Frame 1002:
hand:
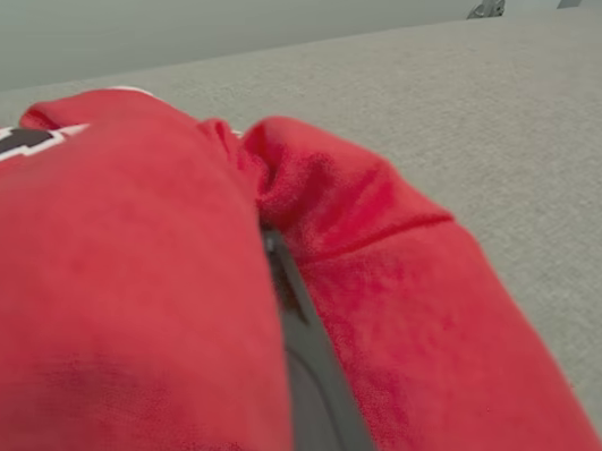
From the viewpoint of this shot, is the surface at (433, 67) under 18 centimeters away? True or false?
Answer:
false
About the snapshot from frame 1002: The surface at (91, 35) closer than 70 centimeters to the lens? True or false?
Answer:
true
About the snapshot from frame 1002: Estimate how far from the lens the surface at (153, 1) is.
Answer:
roughly 56.2 centimeters
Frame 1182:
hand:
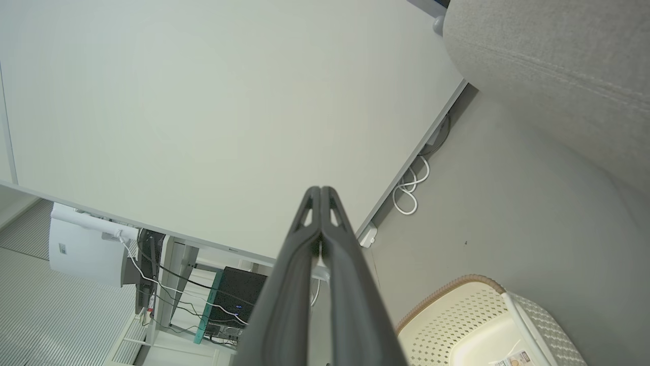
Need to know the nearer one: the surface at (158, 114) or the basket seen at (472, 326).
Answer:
the basket seen at (472, 326)
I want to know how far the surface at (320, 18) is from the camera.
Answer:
roughly 57.3 centimeters
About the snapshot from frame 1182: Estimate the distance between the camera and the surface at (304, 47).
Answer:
roughly 60.4 centimeters
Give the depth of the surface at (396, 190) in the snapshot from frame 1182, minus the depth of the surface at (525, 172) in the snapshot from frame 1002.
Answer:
63.0 centimeters
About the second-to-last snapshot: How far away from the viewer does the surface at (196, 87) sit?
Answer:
roughly 31.1 centimeters
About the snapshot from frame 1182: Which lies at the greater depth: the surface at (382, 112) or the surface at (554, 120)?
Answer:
the surface at (382, 112)
